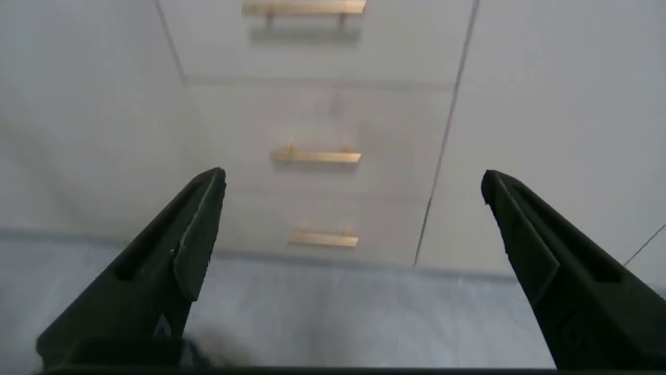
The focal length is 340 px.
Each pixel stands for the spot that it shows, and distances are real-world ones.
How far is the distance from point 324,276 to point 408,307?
0.204 metres

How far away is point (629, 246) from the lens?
66.5 centimetres

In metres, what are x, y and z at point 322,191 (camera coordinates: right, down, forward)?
(-0.020, 0.010, 0.659)

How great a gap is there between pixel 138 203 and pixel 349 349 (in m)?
0.567

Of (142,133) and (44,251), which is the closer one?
(142,133)

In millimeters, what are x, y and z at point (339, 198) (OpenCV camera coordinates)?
(15, 24, 667)

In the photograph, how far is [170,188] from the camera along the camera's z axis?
71.6 cm

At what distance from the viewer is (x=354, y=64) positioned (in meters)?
0.462

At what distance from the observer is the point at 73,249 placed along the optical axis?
91.9 centimetres

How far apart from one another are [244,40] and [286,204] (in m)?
0.341

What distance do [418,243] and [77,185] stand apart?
0.767 metres

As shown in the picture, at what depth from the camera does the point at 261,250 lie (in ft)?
2.819

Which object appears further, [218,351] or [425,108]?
[218,351]

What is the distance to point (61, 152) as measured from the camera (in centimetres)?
68.1

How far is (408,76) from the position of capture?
0.464 m

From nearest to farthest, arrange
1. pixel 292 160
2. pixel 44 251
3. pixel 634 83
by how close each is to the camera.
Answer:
pixel 634 83
pixel 292 160
pixel 44 251

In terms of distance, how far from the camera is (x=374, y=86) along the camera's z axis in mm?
483

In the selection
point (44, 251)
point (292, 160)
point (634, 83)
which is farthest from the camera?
point (44, 251)

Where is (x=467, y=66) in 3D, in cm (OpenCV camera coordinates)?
(17.5, -15.5, 44.3)

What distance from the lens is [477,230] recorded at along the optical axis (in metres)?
0.685

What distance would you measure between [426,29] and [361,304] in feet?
1.889

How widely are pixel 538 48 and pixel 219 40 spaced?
1.340 ft
